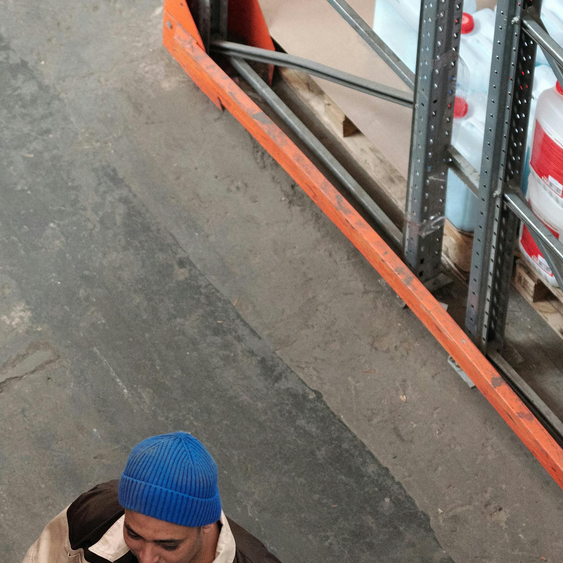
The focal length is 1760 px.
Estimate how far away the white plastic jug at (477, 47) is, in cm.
658.2
